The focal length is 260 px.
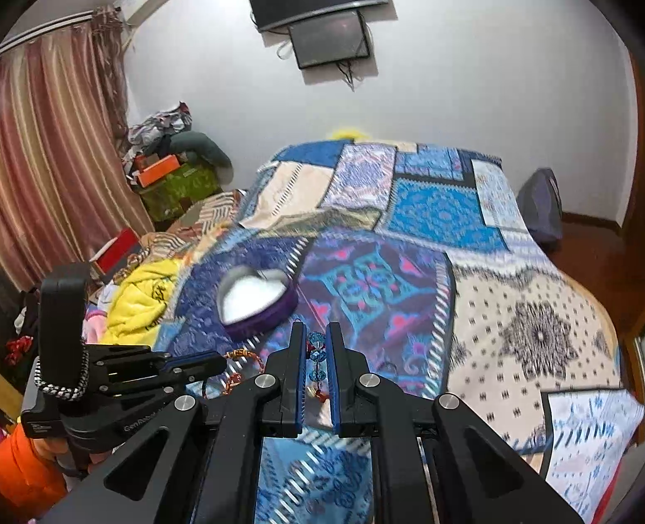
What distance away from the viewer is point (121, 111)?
136.2cm

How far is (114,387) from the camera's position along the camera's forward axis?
0.112m

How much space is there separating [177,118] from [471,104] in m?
1.815

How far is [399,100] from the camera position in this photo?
114.1cm

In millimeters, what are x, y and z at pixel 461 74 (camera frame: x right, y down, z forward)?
(736, -972, 917)

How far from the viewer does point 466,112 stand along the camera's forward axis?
1.048 meters

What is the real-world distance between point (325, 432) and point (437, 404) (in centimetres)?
16.7

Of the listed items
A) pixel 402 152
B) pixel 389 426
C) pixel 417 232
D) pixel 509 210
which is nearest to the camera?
pixel 389 426

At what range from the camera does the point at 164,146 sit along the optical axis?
4.251ft

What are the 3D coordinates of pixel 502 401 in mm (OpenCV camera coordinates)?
(145, 108, 143)

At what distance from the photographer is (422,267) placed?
0.316 m

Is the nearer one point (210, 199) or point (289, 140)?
point (210, 199)

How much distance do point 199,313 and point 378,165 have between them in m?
0.596

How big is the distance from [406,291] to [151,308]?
1.736 ft

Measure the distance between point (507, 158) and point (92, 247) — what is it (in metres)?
2.730

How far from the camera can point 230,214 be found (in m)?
1.067

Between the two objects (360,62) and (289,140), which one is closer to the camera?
(360,62)

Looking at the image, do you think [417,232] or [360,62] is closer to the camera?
[417,232]

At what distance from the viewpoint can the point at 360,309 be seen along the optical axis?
282mm

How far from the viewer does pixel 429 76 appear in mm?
993

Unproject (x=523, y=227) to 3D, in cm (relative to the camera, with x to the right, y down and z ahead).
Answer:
(46.3, -8.1, 45.2)

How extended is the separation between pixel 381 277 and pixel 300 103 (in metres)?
1.393

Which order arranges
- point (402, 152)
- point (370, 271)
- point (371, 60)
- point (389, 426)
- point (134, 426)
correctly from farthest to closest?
point (371, 60)
point (402, 152)
point (370, 271)
point (134, 426)
point (389, 426)
